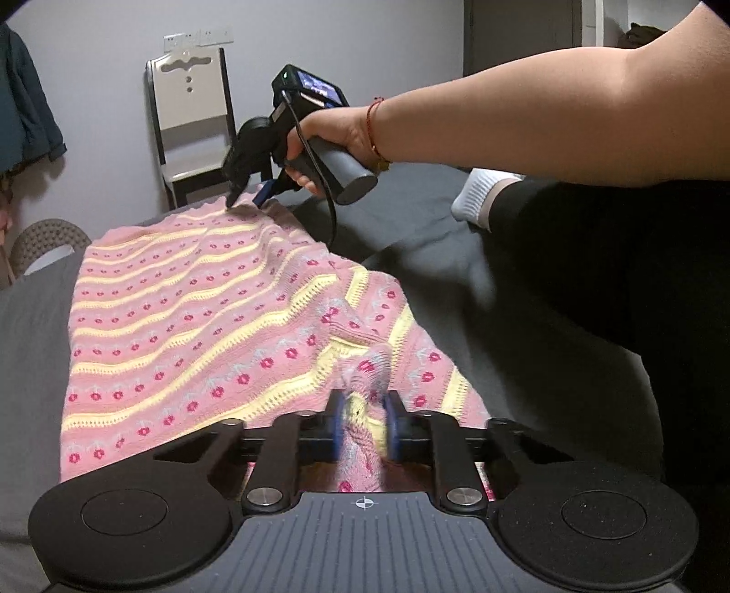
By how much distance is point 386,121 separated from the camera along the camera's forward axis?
0.823 ft

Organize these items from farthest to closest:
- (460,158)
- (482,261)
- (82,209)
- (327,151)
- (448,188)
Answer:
(82,209)
(448,188)
(482,261)
(327,151)
(460,158)

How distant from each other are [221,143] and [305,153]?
139.0 centimetres

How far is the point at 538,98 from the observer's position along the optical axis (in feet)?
0.502

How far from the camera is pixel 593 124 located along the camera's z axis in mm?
138

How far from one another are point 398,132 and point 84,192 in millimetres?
1590

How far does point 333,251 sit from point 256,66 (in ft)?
5.042

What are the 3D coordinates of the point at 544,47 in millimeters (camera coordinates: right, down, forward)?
(1124, -1674, 1408)

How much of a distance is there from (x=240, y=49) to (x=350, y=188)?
155.6 centimetres

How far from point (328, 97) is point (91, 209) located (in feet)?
4.941

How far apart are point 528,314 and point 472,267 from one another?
0.083 metres

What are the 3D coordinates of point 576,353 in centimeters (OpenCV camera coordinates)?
(17.9, 3.2, 24.8)

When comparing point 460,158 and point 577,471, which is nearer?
point 577,471

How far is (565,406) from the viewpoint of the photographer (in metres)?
0.209

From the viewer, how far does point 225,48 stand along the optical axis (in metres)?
1.121

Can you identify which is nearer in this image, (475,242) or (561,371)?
(561,371)

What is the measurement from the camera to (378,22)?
4.724 feet

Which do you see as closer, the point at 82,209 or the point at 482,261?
the point at 482,261

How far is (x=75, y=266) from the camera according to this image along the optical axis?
353 mm

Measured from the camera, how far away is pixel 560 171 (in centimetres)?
18.0

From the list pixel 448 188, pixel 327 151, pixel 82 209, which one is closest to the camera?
pixel 327 151

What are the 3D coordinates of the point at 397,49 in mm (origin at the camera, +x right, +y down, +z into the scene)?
(196, -1618, 1611)

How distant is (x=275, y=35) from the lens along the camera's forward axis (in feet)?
3.982
